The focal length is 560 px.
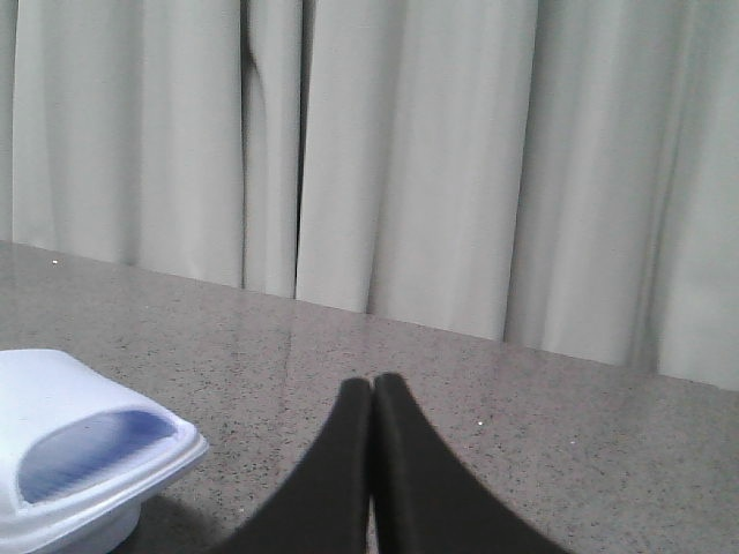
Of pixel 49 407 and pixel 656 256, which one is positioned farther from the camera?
pixel 656 256

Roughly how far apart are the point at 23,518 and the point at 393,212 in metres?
0.539

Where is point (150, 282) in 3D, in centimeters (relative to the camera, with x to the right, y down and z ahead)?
(-28.5, 2.2, 72.6)

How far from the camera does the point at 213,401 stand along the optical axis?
45.4cm

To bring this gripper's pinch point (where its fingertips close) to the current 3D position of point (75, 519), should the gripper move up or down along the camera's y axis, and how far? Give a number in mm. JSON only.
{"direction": "down", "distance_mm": 60}

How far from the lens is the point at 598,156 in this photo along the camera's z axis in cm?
60.1

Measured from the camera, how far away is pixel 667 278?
624 mm

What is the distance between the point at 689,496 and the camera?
0.403 m

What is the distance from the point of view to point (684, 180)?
0.601 meters

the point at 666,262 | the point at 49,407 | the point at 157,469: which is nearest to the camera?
the point at 157,469

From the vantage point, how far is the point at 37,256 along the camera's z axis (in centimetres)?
77.5

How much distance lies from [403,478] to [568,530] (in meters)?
0.330

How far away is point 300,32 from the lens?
0.664m

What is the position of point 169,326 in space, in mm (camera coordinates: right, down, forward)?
(-214, 64, 594)

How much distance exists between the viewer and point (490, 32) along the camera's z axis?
0.607 meters

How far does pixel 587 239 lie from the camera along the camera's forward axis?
24.37 inches

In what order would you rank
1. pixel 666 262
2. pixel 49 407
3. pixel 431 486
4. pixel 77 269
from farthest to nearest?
pixel 77 269
pixel 666 262
pixel 49 407
pixel 431 486

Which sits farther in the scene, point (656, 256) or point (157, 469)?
point (656, 256)

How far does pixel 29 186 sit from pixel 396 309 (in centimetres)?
53.4

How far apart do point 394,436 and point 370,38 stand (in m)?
0.616

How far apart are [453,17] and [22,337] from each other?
54.7cm

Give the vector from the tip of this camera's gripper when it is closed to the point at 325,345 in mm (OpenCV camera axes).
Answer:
(-51, 52, 469)

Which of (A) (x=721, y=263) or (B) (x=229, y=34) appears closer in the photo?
(A) (x=721, y=263)

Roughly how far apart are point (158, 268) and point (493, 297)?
45.6cm

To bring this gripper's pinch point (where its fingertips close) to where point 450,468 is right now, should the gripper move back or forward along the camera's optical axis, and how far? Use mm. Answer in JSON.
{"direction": "back", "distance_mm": 38}

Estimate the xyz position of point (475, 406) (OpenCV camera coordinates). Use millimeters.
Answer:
(89, 124, 495)

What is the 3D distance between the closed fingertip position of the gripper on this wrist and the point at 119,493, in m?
0.143
